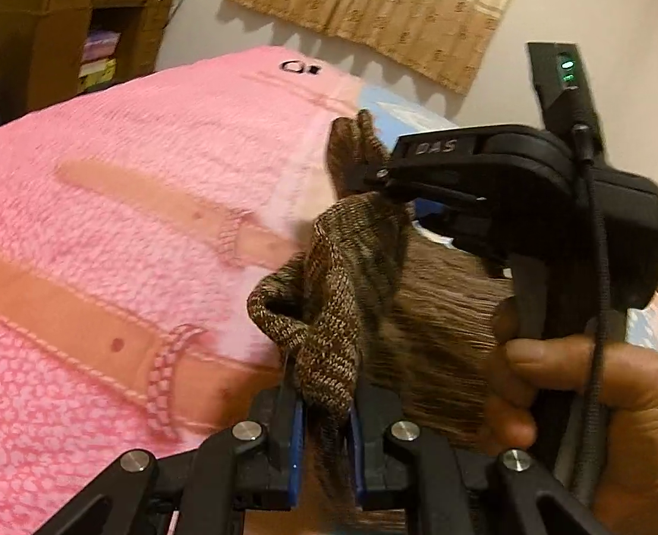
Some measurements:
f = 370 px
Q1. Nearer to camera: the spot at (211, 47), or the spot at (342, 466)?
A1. Should be the spot at (342, 466).

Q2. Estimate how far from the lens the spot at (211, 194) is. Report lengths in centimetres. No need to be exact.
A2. Maybe 26 centimeters.

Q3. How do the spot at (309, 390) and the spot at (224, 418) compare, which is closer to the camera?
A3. The spot at (309, 390) is nearer.

